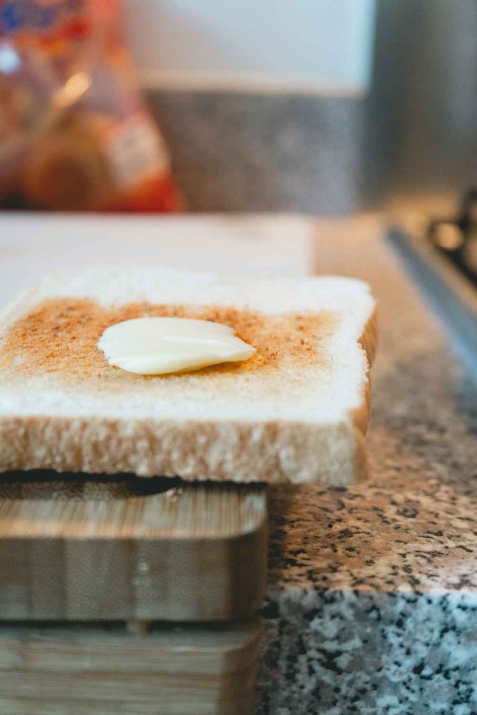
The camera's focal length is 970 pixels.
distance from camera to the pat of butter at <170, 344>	25.3 cm.
